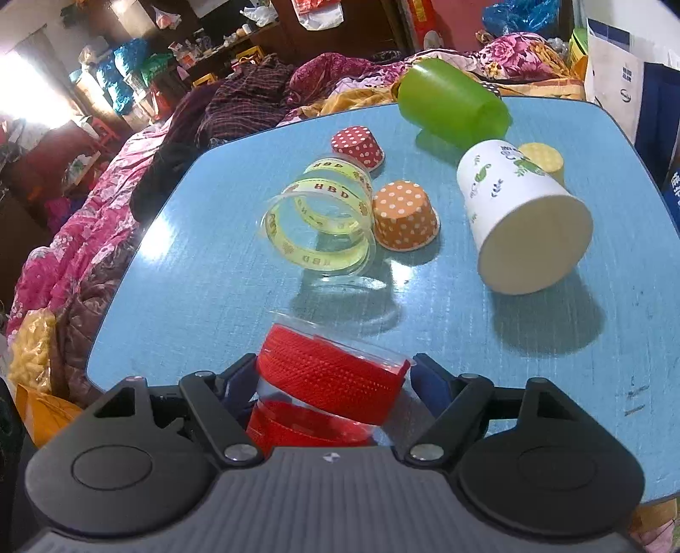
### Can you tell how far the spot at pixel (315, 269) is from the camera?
The depth is 21.4 cm.

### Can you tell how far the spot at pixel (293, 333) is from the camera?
The depth is 11.9 cm.

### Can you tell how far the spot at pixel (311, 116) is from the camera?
The depth is 91.5 cm.

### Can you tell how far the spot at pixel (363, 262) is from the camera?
The depth is 20.8 cm.

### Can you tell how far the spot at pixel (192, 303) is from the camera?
The depth is 25.4 cm.

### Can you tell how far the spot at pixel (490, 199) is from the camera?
The depth is 13.5 cm.

